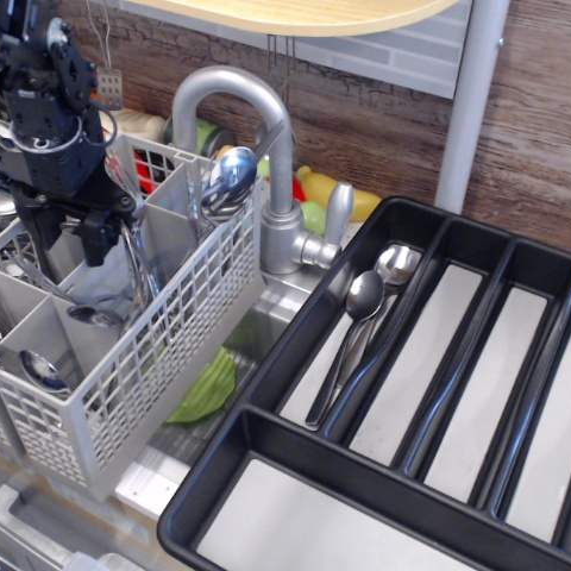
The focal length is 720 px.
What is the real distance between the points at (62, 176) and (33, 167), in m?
0.02
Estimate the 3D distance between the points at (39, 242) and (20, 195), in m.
0.04
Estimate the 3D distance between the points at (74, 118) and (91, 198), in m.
0.05
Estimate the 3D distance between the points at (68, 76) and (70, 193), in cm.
8.7
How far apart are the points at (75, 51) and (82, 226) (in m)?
0.12
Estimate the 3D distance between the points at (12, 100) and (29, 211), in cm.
9.7
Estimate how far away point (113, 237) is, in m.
0.50
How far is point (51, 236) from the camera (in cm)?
50.7
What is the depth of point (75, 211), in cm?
46.7
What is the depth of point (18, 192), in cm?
46.7
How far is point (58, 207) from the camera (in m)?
0.47
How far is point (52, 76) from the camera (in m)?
0.39
